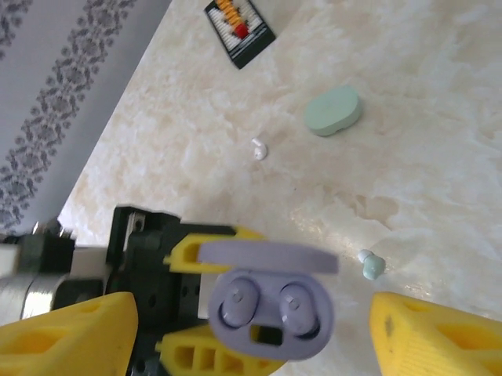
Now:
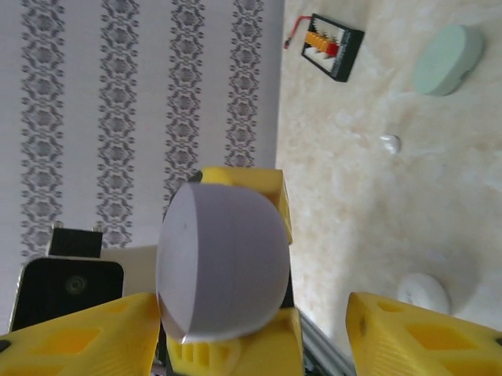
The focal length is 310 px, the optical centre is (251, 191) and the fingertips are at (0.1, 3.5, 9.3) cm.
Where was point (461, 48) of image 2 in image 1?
[350, 111]
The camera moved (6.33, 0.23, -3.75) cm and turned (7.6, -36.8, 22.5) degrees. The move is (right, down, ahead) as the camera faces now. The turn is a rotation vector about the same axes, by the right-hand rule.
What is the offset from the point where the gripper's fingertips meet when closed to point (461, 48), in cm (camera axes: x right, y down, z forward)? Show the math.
Match in image 1: (350, 111)
Lens distortion: small
Without the rotation = (350, 111) rotated by (-7.6, 36.8, -22.5) degrees = (597, 25)
Disparity in x = 597 - 461 = 136 px
Pixels from centre = 597 - 251 = 346 px
Depth = (focal length * move right - pixels from centre * move ahead) / disparity = (310 * 6.33 - 346 * (-3.75)) / 136 = (1962.3 - (-1297.5)) / 136 = 3259.8 / 136 = 24.0 cm
Right of the camera ≈ 16.5 cm
Down from the camera ≈ -11.3 cm
Offset = (right, down, depth) - fingertips = (16.5, -11.3, 24.0) - (0.1, 3.5, 9.3) = (16.4, -14.8, 14.7) cm
If I closed now, would that point be between the fingertips? no
